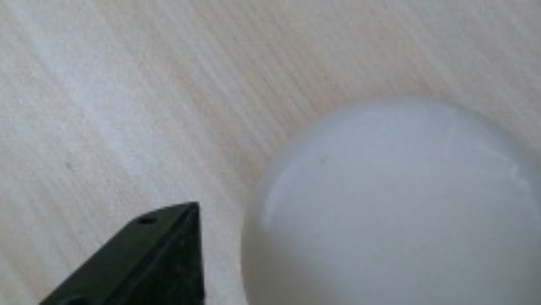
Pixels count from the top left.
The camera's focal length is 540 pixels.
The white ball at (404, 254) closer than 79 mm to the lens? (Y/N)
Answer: N
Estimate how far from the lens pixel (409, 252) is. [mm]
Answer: 98
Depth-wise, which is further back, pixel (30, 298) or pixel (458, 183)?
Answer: pixel (30, 298)
